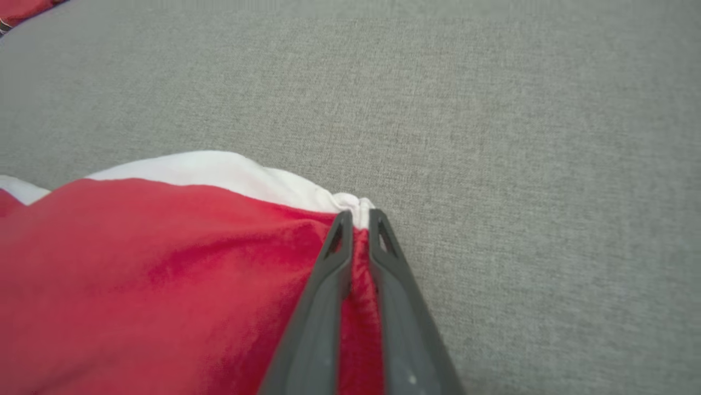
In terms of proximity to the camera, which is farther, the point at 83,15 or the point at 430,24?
the point at 83,15

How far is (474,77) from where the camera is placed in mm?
151

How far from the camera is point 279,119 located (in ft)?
0.520

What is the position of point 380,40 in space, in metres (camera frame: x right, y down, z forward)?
(0.020, -0.102, 0.175)

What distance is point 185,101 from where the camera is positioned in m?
0.178

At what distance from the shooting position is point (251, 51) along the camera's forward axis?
0.190 metres

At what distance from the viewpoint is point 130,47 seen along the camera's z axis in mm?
222

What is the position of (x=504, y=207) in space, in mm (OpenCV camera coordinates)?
(68, 5, 120)

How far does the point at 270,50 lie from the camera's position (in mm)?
188

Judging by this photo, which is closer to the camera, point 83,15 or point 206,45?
point 206,45

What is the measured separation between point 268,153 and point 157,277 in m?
0.078

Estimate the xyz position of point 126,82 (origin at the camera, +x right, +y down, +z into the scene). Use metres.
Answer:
(-0.172, -0.088, 0.200)

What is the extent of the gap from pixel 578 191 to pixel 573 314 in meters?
0.053

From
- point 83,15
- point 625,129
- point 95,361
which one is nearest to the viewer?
point 95,361

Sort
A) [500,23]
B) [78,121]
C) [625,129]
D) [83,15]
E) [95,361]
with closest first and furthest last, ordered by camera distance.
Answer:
[95,361] → [625,129] → [500,23] → [78,121] → [83,15]

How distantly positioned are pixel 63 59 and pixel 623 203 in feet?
1.411

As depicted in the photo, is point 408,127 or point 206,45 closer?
point 408,127

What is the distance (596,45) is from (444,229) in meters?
0.149

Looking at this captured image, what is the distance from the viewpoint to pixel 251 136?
15.7 cm

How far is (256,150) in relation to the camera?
0.152 metres

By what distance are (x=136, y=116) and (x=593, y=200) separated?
0.268 metres

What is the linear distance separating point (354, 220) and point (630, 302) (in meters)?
0.111

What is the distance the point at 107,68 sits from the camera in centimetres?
21.4
